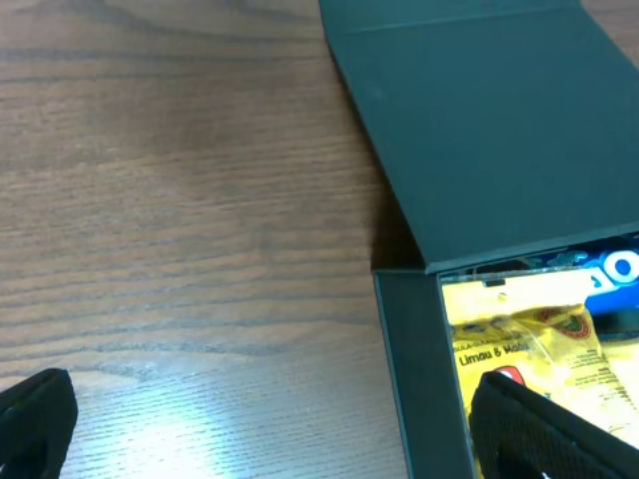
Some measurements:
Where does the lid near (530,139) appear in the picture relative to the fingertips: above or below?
The lid near (530,139) appears above the fingertips in the picture.
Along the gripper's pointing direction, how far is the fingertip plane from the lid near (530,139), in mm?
About 184 millimetres along the axis.
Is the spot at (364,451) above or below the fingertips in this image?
The spot at (364,451) appears below the fingertips in the image.
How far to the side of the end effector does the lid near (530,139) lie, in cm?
Close to 15 centimetres right.
